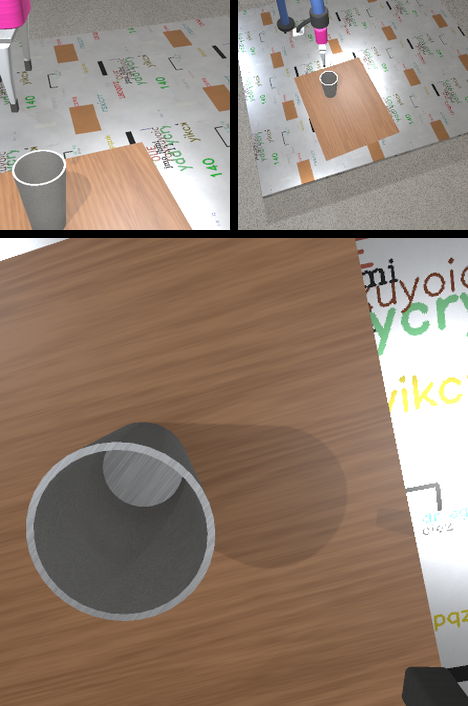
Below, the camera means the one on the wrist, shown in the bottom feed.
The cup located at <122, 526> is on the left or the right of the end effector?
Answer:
Left, as far as I can tell.
